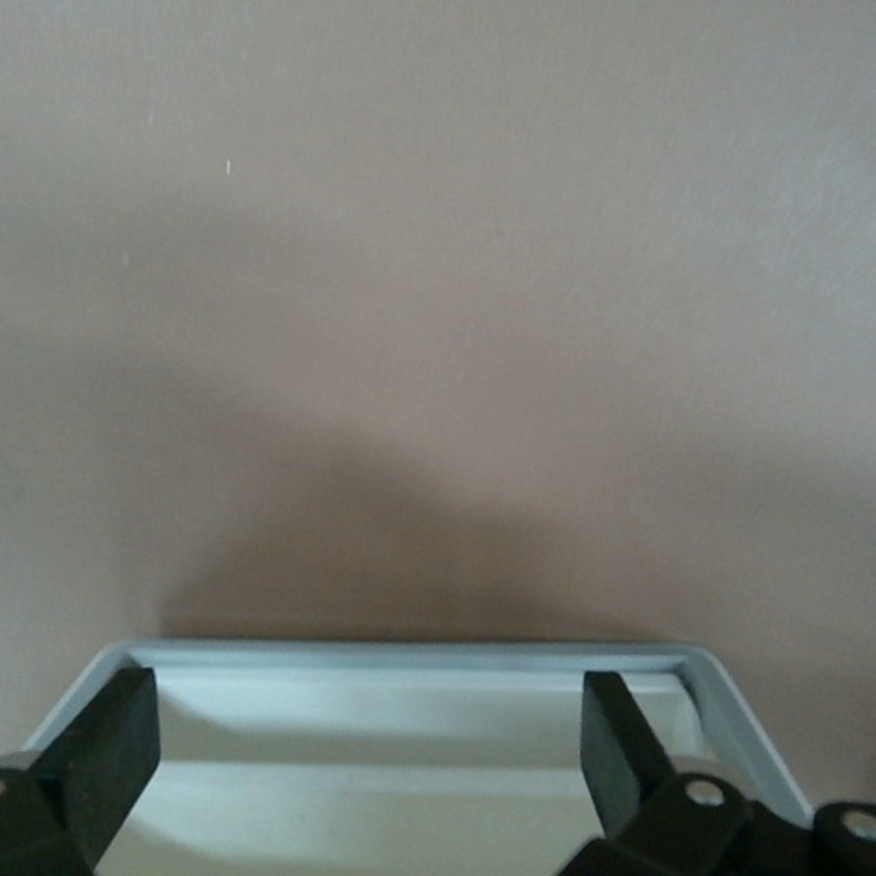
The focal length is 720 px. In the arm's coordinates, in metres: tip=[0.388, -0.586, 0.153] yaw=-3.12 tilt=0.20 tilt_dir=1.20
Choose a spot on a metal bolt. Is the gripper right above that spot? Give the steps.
Metal bolt: at (862, 822)
Where the gripper would land: (420, 480)
Gap right in the image: about 0.076 m
Gap up in the image: about 0.027 m (measured in the arm's xy plane; from this camera angle, the point appears below the landing spot)
Image right, in the arm's axes = (cos(yaw), sin(yaw)) = (cos(-3.12), sin(-3.12)) = (-1.000, -0.022)
Image up, in the arm's axes = (-sin(yaw), cos(yaw)) = (0.022, -1.000)
Move = gap right * image right + gap up * image up = 0.076 * (-1.000, -0.022) + 0.027 * (0.022, -1.000) = (-0.075, -0.029) m
Goal = tip + move = (0.388, -0.586) + (-0.075, -0.029) = (0.313, -0.615) m
Distance to move = sqrt((-0.075)^2 + (-0.029)^2) = 0.080 m
Lined up (within 0.02 m)? 0.080 >= 0.02, so no
